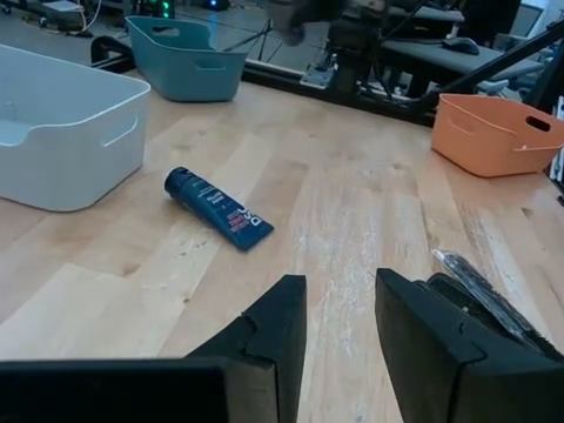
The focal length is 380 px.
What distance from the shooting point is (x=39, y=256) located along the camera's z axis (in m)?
0.28

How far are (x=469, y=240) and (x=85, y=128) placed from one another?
0.37 m

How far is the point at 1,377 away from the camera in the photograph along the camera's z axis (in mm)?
38

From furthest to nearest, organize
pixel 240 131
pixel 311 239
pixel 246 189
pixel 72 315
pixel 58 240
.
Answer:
pixel 240 131, pixel 246 189, pixel 311 239, pixel 58 240, pixel 72 315

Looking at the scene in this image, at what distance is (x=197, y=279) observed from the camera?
287 mm

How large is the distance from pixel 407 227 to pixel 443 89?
0.40 metres

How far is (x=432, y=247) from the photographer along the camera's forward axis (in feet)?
1.22

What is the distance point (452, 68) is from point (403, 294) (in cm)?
104.7

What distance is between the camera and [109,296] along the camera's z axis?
0.856ft

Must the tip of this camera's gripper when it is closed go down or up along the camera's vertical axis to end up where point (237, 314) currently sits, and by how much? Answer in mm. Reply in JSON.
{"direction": "down", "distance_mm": 51}

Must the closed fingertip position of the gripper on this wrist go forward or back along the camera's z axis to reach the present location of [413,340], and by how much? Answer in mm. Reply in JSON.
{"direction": "back", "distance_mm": 33}

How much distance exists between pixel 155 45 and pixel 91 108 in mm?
171

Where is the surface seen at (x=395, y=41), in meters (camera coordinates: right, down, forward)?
(0.333, -0.498, 1.098)

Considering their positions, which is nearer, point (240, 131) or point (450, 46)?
point (240, 131)

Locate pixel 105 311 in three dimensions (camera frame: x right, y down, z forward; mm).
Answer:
(-113, 65, 250)

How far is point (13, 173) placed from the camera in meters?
0.30

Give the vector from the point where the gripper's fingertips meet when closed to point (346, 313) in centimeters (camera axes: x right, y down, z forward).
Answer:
(3.1, 5.6, 17.2)

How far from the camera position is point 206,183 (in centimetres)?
35.2

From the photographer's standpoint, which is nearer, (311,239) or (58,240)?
(58,240)

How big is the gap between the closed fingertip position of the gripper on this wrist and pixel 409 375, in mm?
35

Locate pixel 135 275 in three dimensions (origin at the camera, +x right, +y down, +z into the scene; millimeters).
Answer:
(-105, 46, 280)

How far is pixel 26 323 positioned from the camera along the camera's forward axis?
23.4 cm

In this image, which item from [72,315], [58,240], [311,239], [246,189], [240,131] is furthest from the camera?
[240,131]

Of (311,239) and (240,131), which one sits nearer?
(311,239)

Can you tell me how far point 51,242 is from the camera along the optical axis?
0.29 meters

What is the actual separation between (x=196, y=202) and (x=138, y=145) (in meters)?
0.10

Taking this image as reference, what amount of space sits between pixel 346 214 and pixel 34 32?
4.25m
